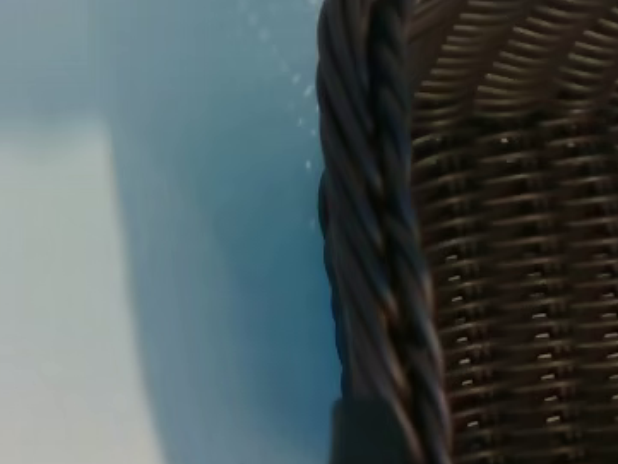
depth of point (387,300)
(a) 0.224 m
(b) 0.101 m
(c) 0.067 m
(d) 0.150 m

d

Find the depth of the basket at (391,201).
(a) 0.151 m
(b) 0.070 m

a

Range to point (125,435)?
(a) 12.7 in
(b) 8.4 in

b

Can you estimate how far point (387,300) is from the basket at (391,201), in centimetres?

1.7 cm.

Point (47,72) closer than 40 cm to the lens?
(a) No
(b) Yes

b

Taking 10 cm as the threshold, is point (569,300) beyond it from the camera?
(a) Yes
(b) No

a

